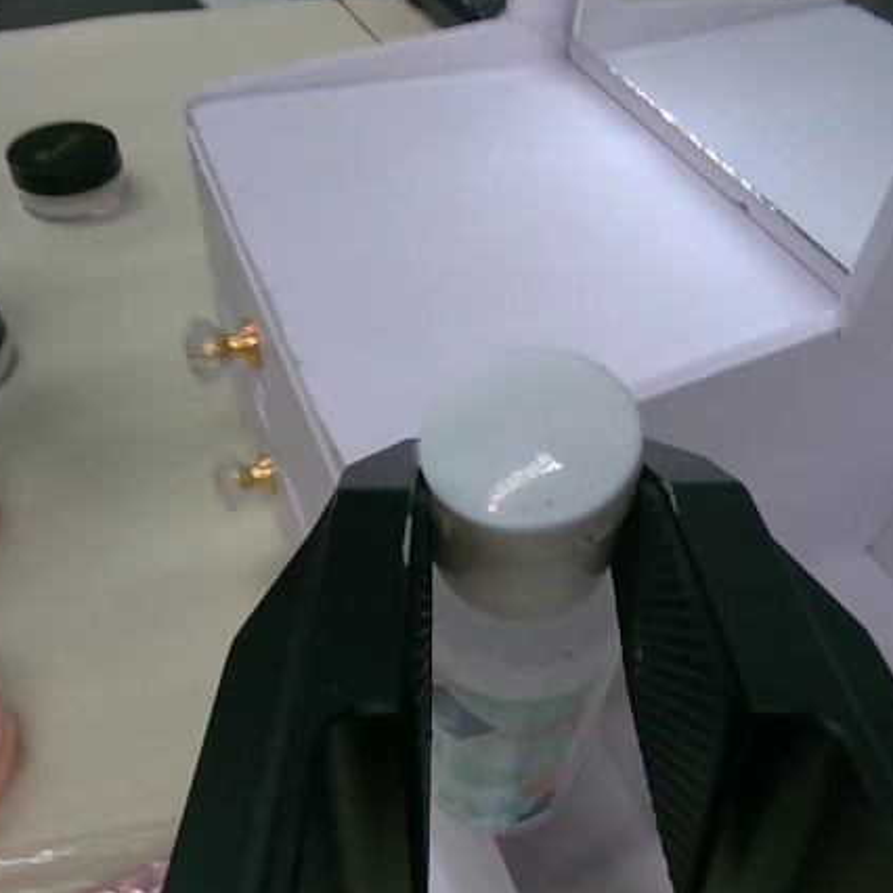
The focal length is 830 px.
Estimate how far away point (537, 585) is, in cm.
8.8
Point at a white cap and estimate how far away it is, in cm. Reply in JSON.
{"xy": [533, 443], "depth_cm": 8.4}
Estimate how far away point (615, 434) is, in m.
0.09
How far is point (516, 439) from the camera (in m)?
0.09
